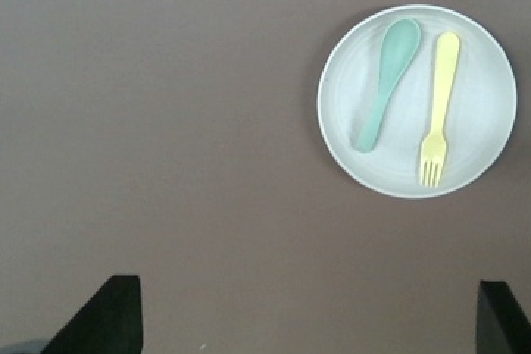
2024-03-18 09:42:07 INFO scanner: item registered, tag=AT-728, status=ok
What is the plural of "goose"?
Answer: Geese
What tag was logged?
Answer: AT-728
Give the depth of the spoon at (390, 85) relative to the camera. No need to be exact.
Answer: approximately 583 millimetres
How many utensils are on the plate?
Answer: Two
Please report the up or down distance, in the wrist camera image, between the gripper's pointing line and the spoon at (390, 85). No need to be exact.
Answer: 37 millimetres up
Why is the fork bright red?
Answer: The fork isn't red; it's pale yellow.
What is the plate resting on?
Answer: A plain brownish-grey surface
